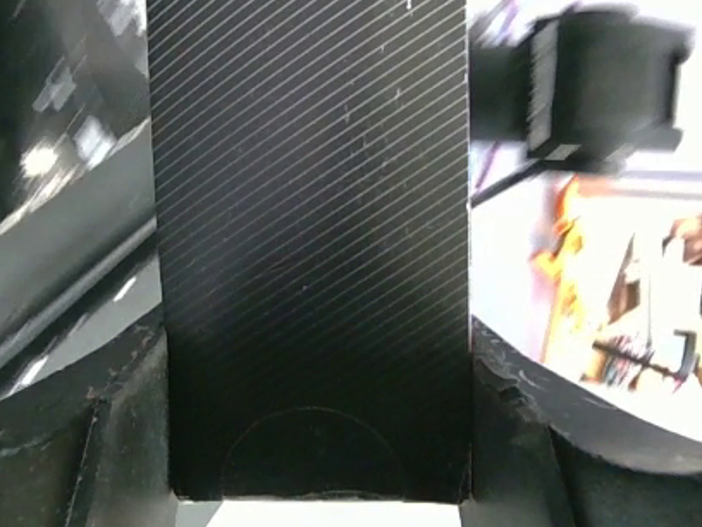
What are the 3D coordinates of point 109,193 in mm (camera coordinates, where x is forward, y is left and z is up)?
(236, 87, 25)

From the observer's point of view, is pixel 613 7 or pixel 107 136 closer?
pixel 107 136

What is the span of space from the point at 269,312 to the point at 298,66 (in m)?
0.04

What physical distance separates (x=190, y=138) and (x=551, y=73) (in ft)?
0.90

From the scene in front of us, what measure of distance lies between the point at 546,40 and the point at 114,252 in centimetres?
24.1

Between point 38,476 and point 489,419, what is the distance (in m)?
0.07

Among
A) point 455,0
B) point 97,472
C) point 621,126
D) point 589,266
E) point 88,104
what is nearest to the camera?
point 97,472

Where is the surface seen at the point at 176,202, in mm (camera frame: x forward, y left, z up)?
(111, 29, 10)

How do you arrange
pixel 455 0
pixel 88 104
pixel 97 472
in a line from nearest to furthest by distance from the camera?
pixel 97 472 < pixel 455 0 < pixel 88 104

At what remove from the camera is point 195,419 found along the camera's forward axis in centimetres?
11.6

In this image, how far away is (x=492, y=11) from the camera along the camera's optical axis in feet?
1.66

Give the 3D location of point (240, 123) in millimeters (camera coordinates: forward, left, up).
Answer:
(108, 18, 23)

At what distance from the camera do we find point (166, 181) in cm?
11.1

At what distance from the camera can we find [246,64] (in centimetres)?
10.6

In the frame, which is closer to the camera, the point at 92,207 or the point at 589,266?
the point at 92,207

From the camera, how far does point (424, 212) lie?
108mm

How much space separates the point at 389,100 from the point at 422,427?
5.4 cm

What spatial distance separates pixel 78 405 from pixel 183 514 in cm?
21.3

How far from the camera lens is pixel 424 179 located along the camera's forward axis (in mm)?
107

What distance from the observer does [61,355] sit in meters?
0.22

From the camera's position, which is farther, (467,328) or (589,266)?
(589,266)

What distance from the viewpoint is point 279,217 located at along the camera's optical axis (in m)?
0.11

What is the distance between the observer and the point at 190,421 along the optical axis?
11.6cm
